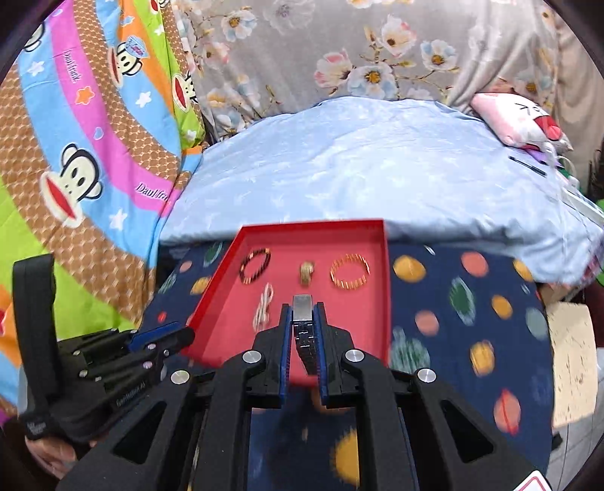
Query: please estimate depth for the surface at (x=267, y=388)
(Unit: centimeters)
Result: Maybe 7 cm.
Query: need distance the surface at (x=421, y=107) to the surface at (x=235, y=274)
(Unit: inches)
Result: Roughly 38 in in a straight line.
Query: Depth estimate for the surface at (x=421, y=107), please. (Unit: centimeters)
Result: 76 cm from the camera.
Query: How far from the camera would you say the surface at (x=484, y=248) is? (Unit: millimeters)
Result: Roughly 315 mm from the viewpoint.
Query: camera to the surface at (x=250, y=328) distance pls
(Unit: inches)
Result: Roughly 12 in from the viewpoint.
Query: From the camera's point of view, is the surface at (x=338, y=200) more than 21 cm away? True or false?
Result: true
